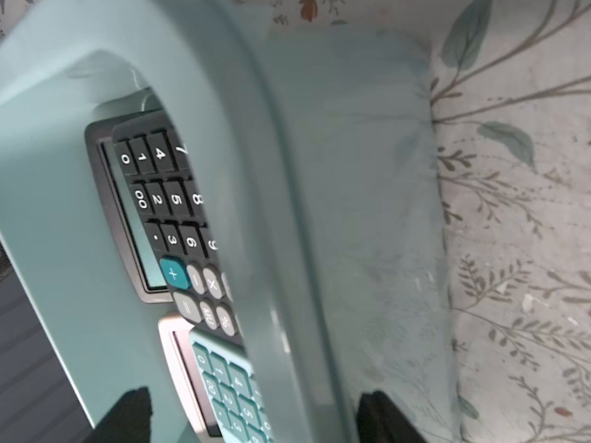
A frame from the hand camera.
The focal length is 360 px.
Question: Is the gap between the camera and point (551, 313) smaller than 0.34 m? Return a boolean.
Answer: True

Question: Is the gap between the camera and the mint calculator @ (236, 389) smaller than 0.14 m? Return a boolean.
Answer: False

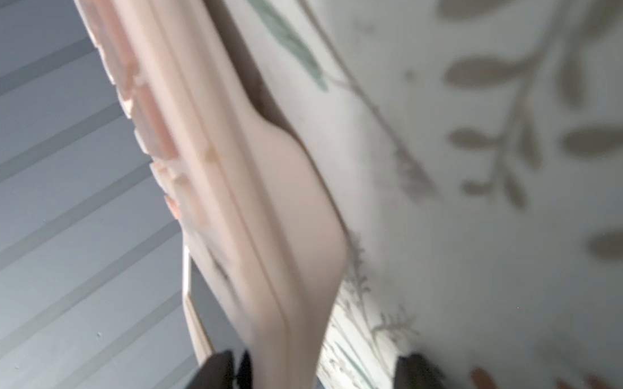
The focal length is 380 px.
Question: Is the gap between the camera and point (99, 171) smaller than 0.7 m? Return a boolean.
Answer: True

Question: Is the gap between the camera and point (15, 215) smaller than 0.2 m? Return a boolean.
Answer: False

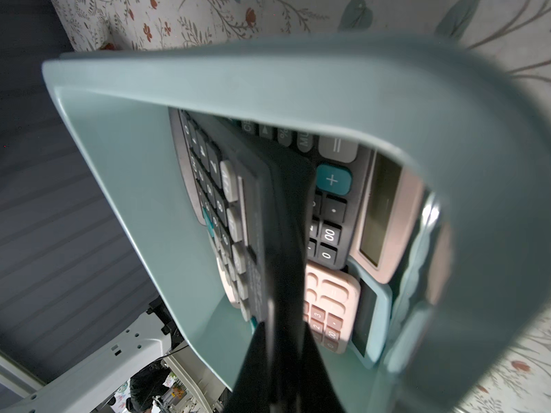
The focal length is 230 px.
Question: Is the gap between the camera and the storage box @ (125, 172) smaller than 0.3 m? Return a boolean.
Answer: True

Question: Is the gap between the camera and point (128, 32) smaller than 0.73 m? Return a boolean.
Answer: True

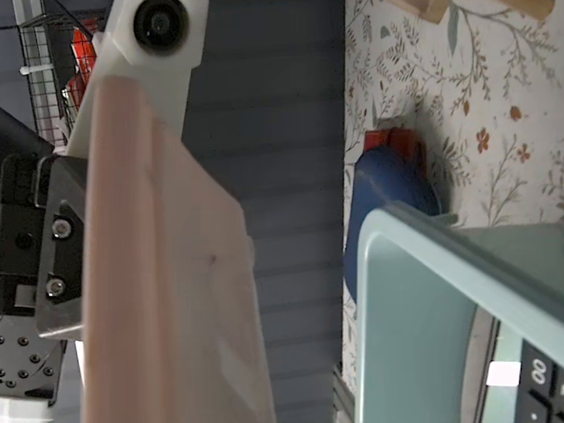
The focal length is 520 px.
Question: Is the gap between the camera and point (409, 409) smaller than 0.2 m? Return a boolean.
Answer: False

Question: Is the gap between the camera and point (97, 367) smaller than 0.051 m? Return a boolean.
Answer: False

